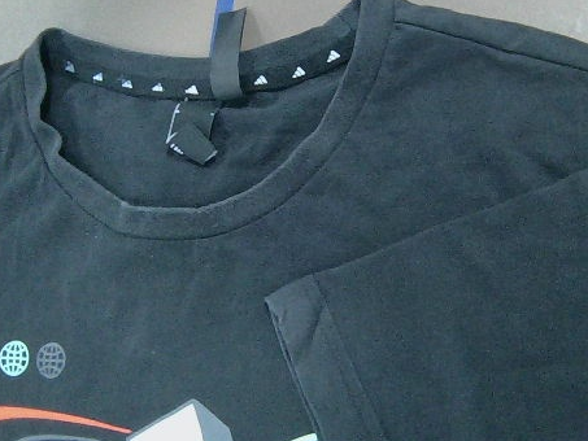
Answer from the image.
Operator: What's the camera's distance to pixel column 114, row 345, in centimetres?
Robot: 29.3 cm
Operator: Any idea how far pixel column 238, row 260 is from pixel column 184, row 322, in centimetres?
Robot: 3.9 cm
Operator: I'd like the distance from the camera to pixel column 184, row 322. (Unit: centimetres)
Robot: 28.5 cm
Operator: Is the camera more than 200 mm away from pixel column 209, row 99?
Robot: Yes
